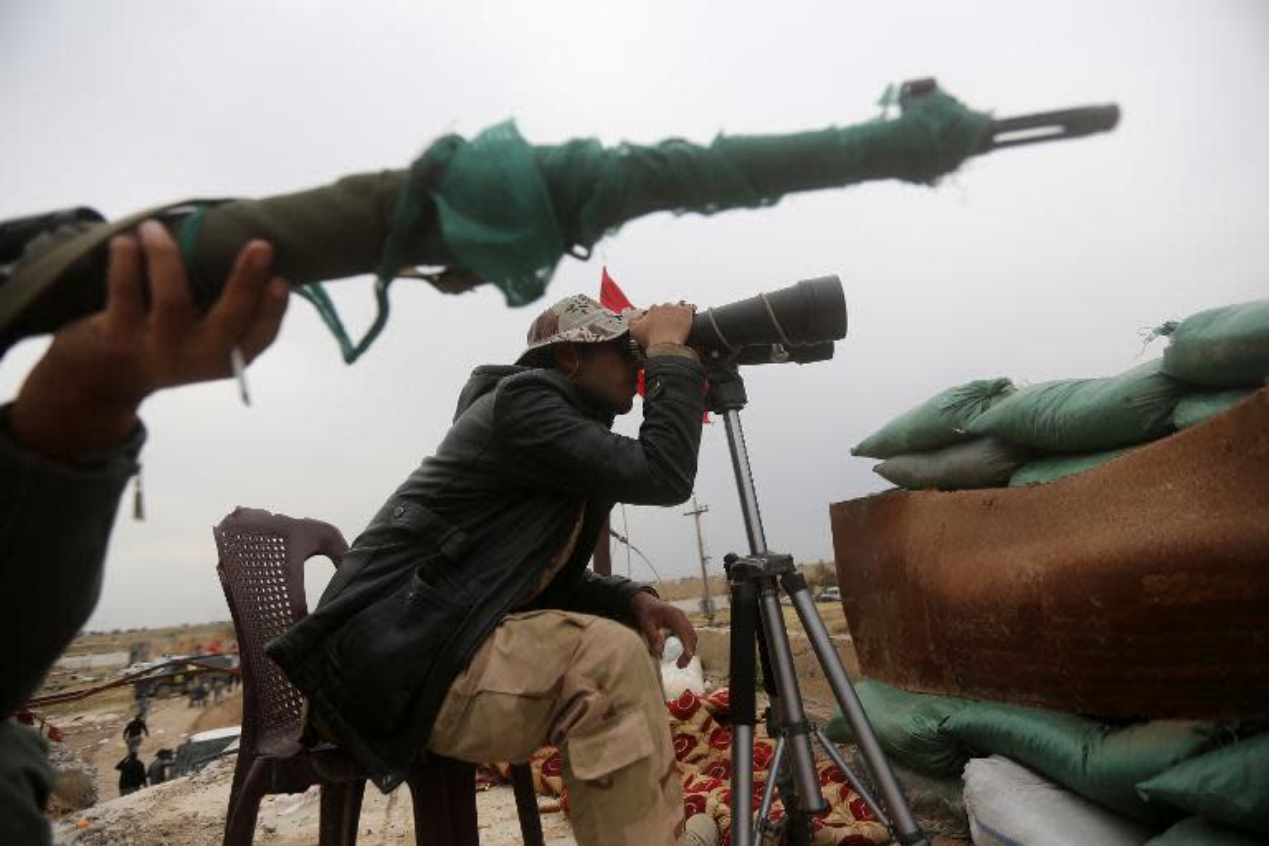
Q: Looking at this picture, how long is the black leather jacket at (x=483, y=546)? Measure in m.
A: roughly 0.84 metres
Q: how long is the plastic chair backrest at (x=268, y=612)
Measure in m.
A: roughly 0.47 metres
